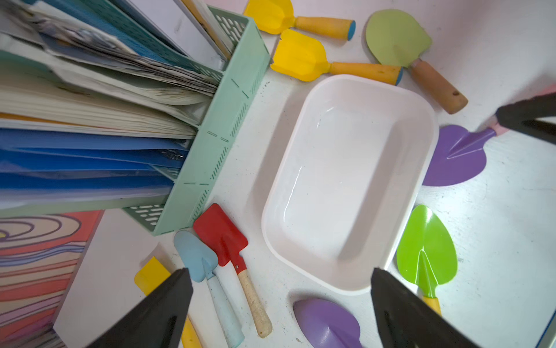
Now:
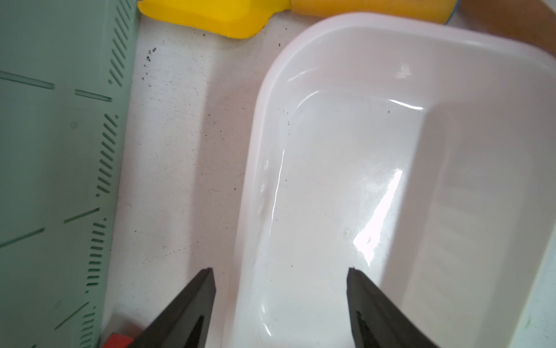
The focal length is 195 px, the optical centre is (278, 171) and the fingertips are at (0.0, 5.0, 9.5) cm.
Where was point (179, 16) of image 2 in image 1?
[283, 70]
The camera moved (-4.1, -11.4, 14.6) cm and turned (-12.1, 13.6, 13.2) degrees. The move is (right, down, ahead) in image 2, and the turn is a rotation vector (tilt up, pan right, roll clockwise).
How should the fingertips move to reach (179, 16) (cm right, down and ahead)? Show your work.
Same point in image 1: (283, 70)
Lens distortion: small, but non-square pixels can throw off triangulation
Depth: about 14.1 cm
Right of the camera: about -7.3 cm
Down from the camera: about -10.5 cm
From the fingertips = (right, down, depth) - fingertips = (-7.3, -10.5, 14.1) - (0.0, 5.0, 9.5) = (-7.3, -15.5, 4.6) cm
Between the fingers? no
